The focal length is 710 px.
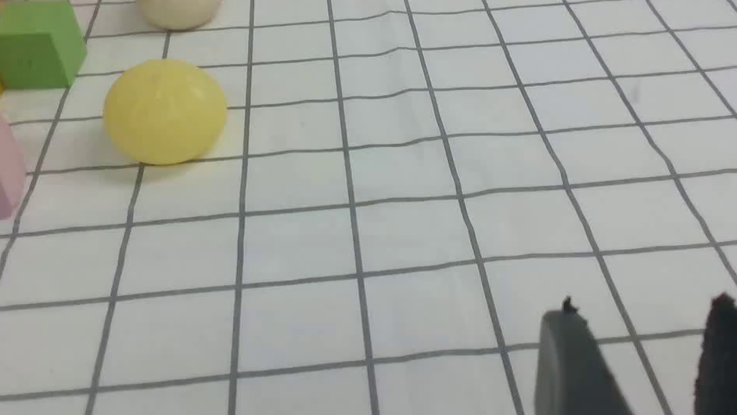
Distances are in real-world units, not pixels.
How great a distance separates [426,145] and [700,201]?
0.406ft

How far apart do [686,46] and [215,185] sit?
0.268 meters

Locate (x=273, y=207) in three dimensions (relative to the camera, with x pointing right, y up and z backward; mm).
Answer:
(-42, 0, -316)

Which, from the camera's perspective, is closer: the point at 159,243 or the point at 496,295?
the point at 496,295

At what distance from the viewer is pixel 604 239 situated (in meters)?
0.298

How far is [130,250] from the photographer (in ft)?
0.986

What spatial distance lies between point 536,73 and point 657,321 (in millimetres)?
163

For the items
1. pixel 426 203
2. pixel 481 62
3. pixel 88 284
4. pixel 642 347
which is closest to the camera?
pixel 642 347

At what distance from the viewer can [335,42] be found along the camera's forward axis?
412mm

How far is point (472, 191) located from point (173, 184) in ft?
0.452

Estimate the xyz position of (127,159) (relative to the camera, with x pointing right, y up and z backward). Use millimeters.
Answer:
(-116, 23, -342)

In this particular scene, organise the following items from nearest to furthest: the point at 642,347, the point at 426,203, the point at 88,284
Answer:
1. the point at 642,347
2. the point at 88,284
3. the point at 426,203

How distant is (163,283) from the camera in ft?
0.941

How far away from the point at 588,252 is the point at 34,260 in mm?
230

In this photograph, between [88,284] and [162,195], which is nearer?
[88,284]

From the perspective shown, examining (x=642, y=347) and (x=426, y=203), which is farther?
(x=426, y=203)

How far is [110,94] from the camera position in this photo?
32.7 cm

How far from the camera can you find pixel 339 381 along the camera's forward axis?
25.4 cm

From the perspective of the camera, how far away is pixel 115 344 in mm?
267

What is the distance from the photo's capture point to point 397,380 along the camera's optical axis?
9.97 inches

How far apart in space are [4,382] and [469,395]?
16.6 centimetres

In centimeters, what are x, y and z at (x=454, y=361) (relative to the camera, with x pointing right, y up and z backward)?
(3.1, -5.6, -25.8)

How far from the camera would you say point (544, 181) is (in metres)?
0.323
